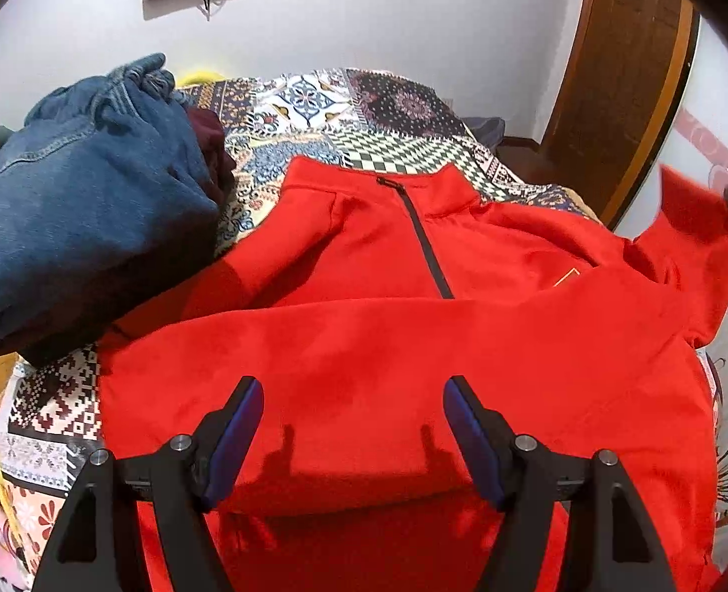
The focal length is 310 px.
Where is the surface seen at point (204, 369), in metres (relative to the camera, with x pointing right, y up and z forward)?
(-0.099, -0.045, 0.169)

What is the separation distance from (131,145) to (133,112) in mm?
38

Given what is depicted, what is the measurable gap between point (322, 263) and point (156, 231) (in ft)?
0.50

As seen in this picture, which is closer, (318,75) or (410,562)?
(410,562)

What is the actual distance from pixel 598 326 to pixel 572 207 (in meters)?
0.22

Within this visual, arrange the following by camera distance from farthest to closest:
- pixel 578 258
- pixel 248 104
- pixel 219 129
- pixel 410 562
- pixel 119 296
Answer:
pixel 248 104 > pixel 578 258 > pixel 219 129 > pixel 119 296 > pixel 410 562

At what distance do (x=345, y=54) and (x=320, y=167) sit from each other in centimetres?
122.3

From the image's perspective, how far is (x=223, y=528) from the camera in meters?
0.12

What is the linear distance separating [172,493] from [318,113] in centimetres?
57.2

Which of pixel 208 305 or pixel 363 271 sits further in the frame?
pixel 363 271

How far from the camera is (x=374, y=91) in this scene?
54.6cm

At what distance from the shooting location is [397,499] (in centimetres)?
13.6

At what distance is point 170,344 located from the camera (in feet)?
0.55

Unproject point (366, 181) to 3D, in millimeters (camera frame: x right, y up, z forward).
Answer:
(3, 122, 312)

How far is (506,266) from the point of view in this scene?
0.947 feet

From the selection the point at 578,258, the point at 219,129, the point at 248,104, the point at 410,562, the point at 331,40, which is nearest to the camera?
the point at 410,562

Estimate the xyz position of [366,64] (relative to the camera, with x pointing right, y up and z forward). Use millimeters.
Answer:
(23, 1079, 1132)

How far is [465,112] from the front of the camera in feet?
4.98

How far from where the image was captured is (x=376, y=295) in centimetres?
25.3

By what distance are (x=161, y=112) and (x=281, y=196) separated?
14.1 centimetres

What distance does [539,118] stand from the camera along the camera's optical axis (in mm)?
1653

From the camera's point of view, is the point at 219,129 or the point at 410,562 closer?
the point at 410,562

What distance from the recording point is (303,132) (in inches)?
17.21
